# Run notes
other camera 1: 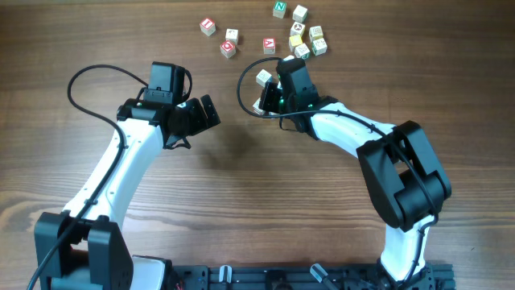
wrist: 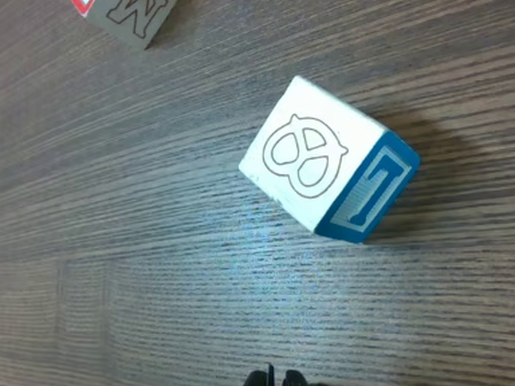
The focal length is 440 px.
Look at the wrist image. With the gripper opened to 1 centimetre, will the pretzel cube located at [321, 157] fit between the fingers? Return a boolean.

False

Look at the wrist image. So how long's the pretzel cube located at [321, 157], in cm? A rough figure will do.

Approx. 4 centimetres

